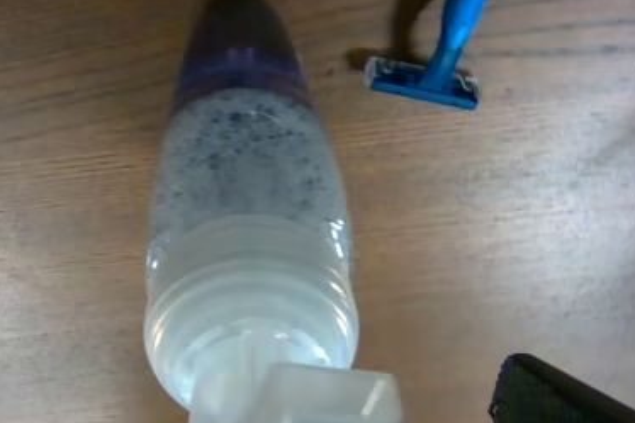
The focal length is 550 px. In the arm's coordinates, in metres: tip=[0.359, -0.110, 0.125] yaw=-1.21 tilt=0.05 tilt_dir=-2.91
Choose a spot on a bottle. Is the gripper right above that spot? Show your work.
Bottle: pixel (247, 208)
Going straight down, the gripper lands at: (233, 386)
Gap right in the image ≈ 0.001 m
Gap up in the image ≈ 0.021 m
Image right, in the arm's axes = (cos(yaw), sin(yaw)) = (cos(-1.21), sin(-1.21)) = (0.353, -0.936)
Image up, in the arm's axes = (-sin(yaw), cos(yaw)) = (0.936, 0.353)
Move = gap right · image right + gap up · image up = 0.001 · (0.353, -0.936) + 0.021 · (0.936, 0.353) = (0.020, 0.006) m
Target = tip + move = (0.359, -0.110) + (0.020, 0.006) = (0.379, -0.104) m
Distance to move = √(0.020² + 0.006²) = 0.021 m
Lined up (within 0.02 m)? 0.021 ≥ 0.02, so no
